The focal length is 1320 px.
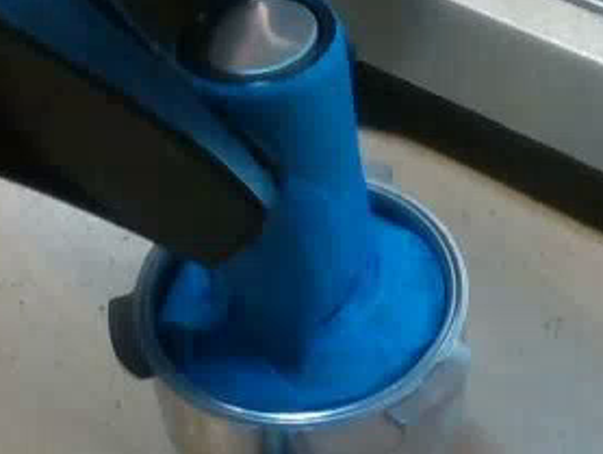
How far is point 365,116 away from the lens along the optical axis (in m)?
0.38

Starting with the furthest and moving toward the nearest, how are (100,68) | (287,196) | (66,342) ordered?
(66,342)
(287,196)
(100,68)

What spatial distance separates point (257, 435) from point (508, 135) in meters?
0.14

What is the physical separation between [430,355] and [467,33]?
0.13 meters

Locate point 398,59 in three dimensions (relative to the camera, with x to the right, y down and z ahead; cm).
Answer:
(2.5, -4.4, 35.0)

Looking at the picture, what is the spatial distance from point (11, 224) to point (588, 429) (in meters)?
0.16

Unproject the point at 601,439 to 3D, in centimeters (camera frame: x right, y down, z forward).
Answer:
(6.6, 4.7, 28.7)

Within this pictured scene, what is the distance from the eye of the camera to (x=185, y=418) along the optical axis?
8.88 inches

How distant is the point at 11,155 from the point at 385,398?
0.07 meters

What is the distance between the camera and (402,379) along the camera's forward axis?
0.22 m

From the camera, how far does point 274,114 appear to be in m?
0.19

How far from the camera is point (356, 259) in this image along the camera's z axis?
221 mm

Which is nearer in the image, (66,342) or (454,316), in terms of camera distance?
(454,316)

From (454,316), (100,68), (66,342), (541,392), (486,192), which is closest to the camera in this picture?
(100,68)

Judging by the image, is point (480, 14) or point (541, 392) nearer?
point (541, 392)

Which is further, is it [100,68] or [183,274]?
[183,274]

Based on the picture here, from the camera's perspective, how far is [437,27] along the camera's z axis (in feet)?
1.11

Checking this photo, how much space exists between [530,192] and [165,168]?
184 millimetres

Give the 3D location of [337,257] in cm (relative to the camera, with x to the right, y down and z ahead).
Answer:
(0.6, 0.5, 21.5)

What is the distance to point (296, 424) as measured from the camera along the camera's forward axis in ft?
0.71

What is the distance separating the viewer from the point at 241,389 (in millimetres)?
222

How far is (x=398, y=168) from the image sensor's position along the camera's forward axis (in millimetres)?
366

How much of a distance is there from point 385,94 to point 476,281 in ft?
0.22
